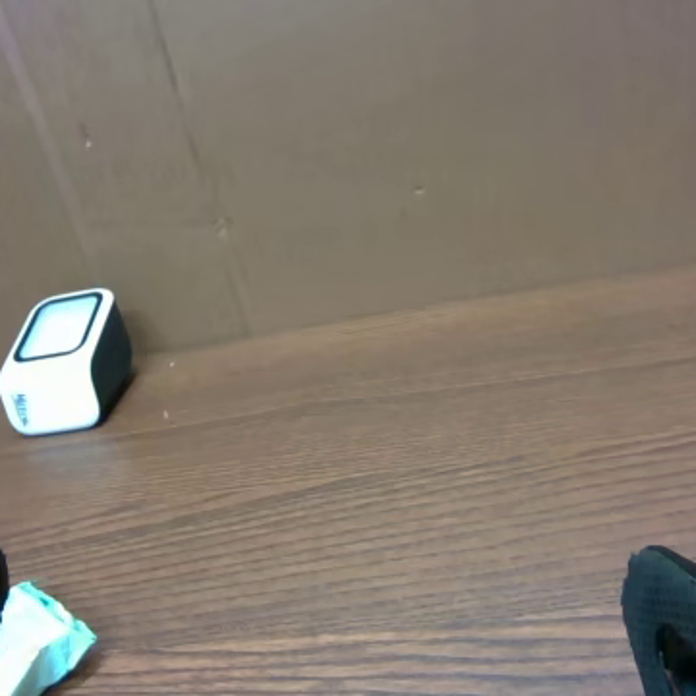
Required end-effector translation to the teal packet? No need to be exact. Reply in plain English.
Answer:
The gripper-frame move from the fingertips to the teal packet is 14 centimeters to the left, 19 centimeters down and 14 centimeters forward.
